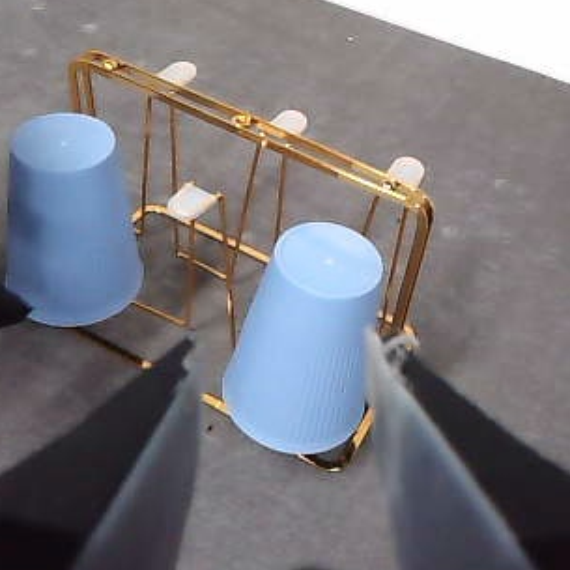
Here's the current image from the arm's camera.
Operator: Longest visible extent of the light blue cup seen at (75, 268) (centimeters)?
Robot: 12.4 centimeters.
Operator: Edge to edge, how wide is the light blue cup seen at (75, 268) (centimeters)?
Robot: 6.3 centimeters.
